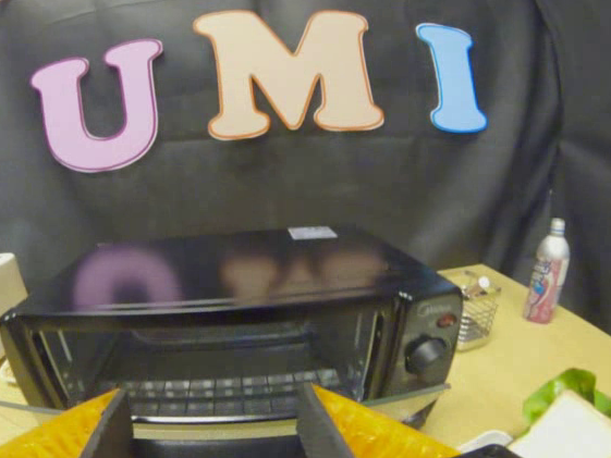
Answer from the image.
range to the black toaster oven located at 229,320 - 198 millimetres.
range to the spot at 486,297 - 448 millimetres.
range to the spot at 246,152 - 661 millimetres.
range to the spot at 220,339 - 394 millimetres.
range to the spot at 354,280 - 253 millimetres.
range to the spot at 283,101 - 643 millimetres.
